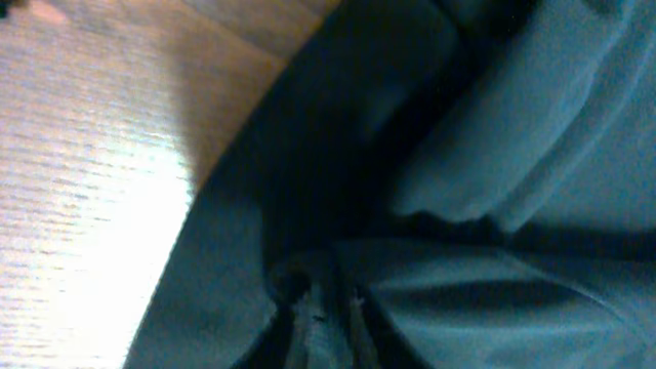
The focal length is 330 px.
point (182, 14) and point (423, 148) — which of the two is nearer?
point (182, 14)

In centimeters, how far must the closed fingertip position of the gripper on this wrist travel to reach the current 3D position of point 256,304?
4.6

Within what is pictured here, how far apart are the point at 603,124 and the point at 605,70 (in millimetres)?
22

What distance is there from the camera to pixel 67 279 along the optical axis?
0.381ft

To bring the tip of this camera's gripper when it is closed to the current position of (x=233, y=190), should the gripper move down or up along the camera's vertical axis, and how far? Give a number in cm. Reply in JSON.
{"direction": "up", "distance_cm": 3.2}

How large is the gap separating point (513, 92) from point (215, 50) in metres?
0.106

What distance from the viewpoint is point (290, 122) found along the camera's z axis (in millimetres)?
115

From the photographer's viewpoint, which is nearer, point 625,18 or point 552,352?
point 625,18

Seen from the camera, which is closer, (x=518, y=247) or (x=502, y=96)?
(x=502, y=96)

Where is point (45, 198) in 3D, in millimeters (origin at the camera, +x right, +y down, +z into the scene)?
(-93, 4, 107)

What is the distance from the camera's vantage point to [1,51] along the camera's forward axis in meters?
0.094

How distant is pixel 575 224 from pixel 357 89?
0.408ft

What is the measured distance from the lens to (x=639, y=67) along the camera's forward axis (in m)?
0.133

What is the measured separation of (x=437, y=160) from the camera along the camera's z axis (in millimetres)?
125

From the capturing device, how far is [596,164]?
0.478ft

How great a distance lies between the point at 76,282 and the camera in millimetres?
117

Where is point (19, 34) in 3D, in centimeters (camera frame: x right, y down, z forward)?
(-8.8, -4.3, 9.4)

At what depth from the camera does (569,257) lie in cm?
16.2

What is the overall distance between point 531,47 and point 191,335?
0.550 ft

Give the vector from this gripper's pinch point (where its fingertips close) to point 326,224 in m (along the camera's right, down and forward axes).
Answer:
(-0.001, -0.018, 0.032)

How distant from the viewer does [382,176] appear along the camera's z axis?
126mm

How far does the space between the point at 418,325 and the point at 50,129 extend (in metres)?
0.153

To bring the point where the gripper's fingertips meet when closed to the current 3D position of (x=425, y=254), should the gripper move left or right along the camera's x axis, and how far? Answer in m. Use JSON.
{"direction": "right", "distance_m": 0.039}

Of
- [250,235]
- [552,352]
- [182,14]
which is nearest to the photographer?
[182,14]

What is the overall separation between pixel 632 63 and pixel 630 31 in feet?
0.040

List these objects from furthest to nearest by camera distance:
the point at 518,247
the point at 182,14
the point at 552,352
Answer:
the point at 552,352 > the point at 518,247 > the point at 182,14

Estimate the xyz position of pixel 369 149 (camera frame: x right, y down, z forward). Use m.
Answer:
(0.014, -0.013, 0.123)
